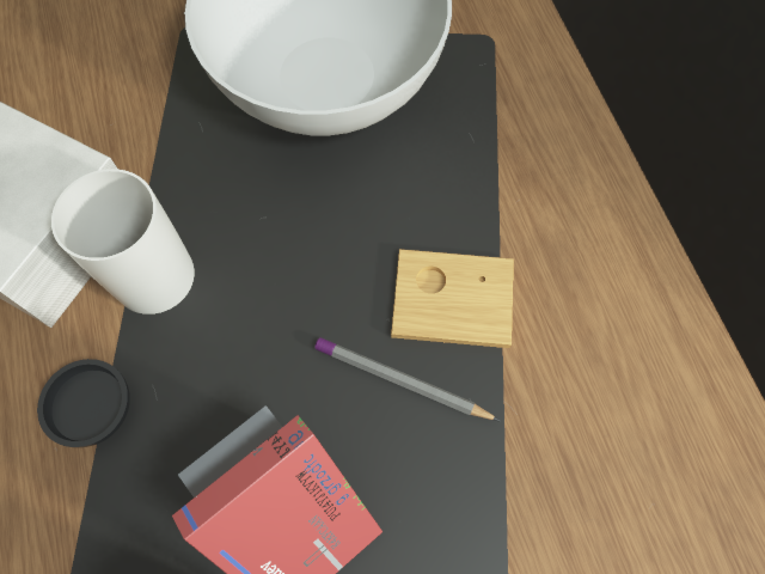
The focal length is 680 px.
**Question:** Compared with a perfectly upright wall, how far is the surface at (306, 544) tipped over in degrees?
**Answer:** 27°

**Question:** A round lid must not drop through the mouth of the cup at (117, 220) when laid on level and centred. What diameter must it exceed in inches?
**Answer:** 2in

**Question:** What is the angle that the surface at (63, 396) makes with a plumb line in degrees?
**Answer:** 89°

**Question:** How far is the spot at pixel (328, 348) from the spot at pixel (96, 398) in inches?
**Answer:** 6in

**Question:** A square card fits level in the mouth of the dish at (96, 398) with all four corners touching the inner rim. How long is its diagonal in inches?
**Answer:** 2in

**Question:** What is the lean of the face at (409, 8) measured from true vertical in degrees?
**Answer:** 31°

